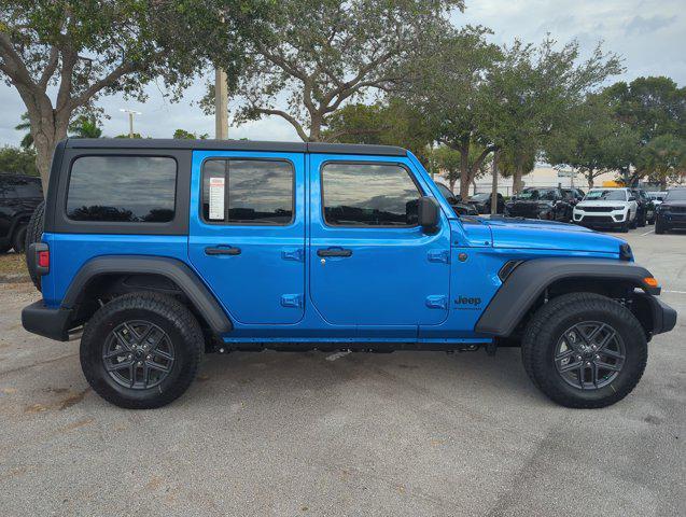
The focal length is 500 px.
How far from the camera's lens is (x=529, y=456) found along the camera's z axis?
296cm

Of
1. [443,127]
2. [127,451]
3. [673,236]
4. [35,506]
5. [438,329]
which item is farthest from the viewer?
[443,127]

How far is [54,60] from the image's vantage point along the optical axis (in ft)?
33.1

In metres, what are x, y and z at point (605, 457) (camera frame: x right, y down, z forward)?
(1.55, 1.18, 2.94)

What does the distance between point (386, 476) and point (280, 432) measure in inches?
31.8

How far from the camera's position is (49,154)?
970 centimetres

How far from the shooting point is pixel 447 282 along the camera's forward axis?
11.6 ft

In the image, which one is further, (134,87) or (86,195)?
(134,87)

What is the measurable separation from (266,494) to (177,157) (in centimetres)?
229

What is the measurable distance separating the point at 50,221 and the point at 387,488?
9.31ft

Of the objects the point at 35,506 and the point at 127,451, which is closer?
the point at 35,506

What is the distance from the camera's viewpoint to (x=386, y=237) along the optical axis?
11.5ft

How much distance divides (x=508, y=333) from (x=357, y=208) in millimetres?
1369

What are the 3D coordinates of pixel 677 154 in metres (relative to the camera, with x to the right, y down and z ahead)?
(27.41, -8.51, 40.66)

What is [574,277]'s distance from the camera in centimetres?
346

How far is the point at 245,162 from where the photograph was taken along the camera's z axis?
3.55 m

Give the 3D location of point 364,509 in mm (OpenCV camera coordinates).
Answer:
(106, 1242, 2453)

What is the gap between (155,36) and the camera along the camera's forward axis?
8664 millimetres

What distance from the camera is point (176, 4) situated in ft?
26.8

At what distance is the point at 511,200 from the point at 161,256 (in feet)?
65.0

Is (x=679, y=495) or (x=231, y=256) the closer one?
(x=679, y=495)

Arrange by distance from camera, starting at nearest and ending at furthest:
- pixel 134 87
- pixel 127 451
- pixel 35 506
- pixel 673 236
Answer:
pixel 35 506, pixel 127 451, pixel 134 87, pixel 673 236

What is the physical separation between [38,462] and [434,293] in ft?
8.73
